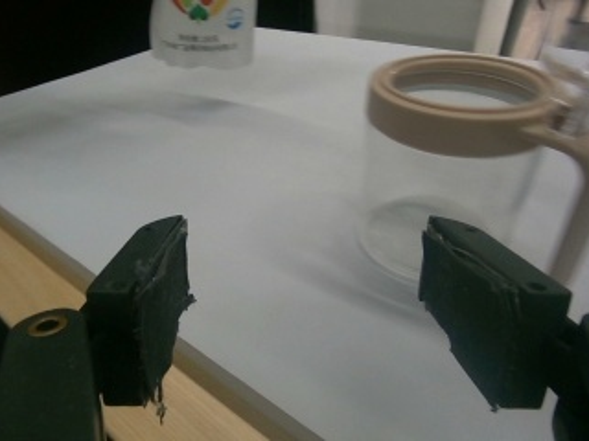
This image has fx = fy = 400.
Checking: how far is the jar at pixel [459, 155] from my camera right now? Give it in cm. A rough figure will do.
roughly 16 cm
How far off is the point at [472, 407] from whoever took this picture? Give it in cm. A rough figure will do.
roughly 16 cm
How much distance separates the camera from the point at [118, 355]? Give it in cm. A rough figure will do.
roughly 7 cm
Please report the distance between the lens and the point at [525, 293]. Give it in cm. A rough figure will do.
roughly 7 cm
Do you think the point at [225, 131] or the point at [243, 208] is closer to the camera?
the point at [243, 208]
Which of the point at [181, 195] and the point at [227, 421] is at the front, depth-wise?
the point at [227, 421]
